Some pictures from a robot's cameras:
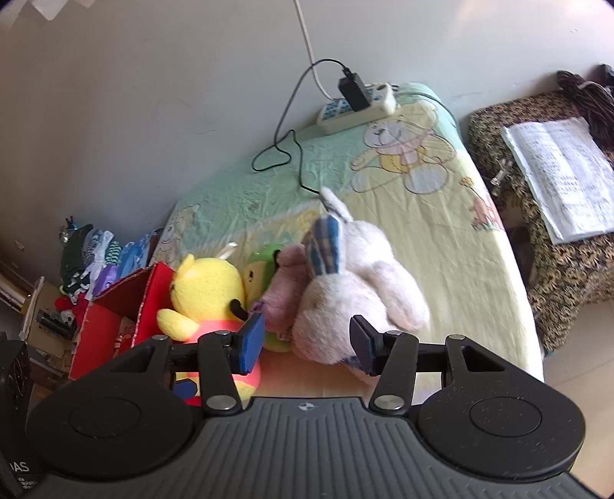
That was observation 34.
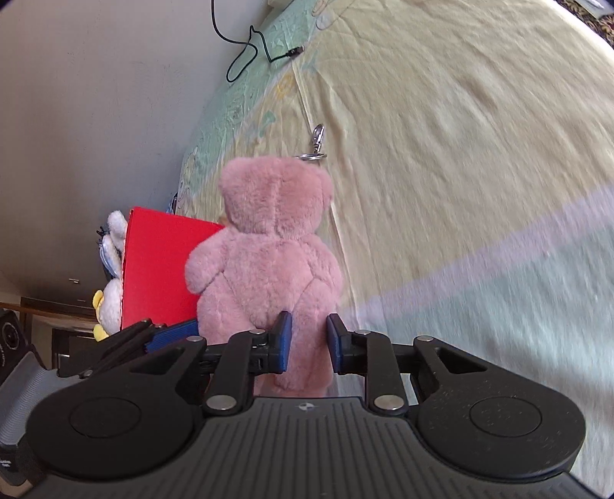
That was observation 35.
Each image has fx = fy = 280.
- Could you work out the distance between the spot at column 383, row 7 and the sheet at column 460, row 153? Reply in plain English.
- The Euclidean distance from the spot at column 383, row 7 to the sheet at column 460, row 153 measures 7.1 in.
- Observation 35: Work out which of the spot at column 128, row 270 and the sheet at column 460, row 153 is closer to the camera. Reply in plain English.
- In the depth comparison of the spot at column 128, row 270 and the sheet at column 460, row 153, the closer one is the sheet at column 460, row 153.
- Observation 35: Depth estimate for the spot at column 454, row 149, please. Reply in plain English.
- The distance between the lens and the spot at column 454, row 149 is 5.3 in.
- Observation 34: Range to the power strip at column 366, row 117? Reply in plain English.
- The distance from the camera to the power strip at column 366, row 117 is 20.8 in.
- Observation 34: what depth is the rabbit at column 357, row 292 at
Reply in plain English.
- The rabbit at column 357, row 292 appears at a camera distance of 9.0 in.
